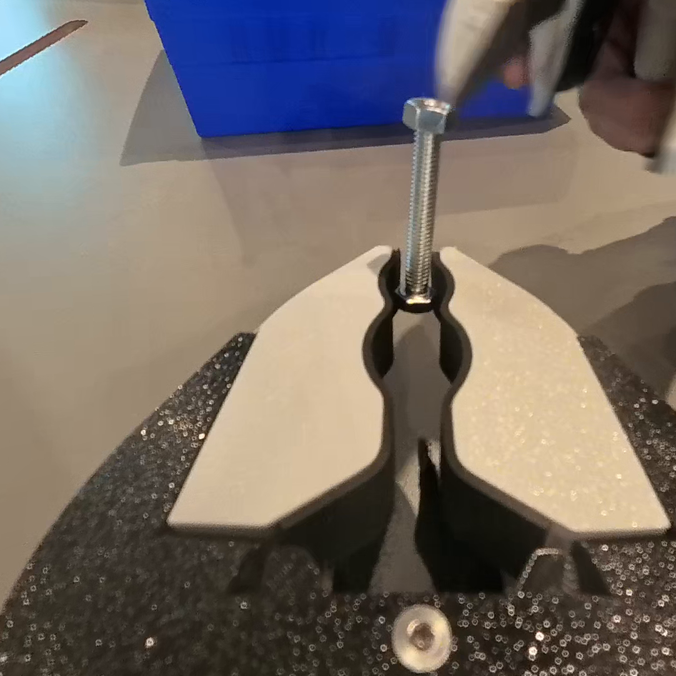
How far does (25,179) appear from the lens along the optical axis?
0.333 meters

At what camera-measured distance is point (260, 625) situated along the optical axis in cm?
5.6

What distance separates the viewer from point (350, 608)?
5.6 centimetres

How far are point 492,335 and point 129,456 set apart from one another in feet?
0.204

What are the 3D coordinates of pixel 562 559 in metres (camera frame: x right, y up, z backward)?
(0.027, -0.026, -0.059)

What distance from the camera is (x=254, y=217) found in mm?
294

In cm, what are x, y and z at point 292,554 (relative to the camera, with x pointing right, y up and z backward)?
(-0.5, -2.5, -6.4)

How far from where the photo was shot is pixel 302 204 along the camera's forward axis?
298mm

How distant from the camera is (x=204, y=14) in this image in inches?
11.40

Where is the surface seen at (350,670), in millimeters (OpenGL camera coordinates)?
(2, -31, -51)

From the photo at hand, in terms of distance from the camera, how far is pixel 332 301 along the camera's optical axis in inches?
4.16

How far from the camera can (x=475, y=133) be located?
13.67 inches

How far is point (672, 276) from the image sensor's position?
23.5 centimetres
